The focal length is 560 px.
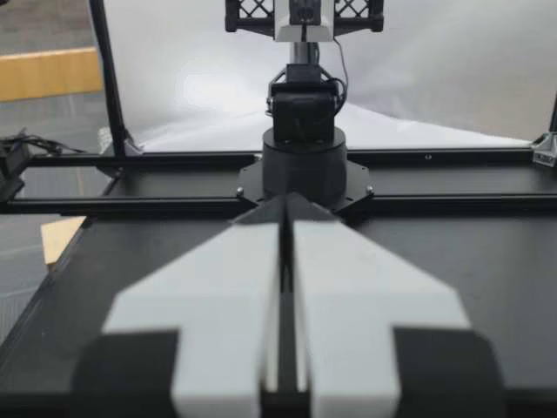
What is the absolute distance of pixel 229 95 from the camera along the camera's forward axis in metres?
0.96

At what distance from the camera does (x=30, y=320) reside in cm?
55.9

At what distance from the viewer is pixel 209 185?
81.9cm

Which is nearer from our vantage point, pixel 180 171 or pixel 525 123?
pixel 180 171

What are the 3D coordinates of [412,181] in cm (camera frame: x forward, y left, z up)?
(81.9, -20.1, 5.3)

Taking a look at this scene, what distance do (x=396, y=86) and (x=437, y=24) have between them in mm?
122

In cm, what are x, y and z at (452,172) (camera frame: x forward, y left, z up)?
(84.6, -27.0, 6.8)

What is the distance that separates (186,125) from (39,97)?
6.865ft

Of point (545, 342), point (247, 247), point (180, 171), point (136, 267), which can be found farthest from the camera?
point (180, 171)

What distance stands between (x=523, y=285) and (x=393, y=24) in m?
0.53

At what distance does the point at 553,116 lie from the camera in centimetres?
96.6

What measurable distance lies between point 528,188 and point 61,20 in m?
2.88

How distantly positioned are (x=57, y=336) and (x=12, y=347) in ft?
0.14

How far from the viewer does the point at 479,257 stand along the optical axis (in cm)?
63.9

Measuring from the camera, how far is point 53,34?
2919mm

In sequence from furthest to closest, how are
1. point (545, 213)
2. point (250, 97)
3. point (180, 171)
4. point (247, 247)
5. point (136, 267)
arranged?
point (250, 97), point (180, 171), point (545, 213), point (136, 267), point (247, 247)

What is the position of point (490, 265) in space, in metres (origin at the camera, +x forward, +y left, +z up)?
(0.626, -0.242, -0.054)

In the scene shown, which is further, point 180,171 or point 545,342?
point 180,171

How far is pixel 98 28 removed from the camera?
2.709 ft

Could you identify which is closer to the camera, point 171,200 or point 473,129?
point 171,200

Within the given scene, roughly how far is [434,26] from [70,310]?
73.3 cm

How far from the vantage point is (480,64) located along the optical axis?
0.96 meters

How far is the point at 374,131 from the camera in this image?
98.2 cm
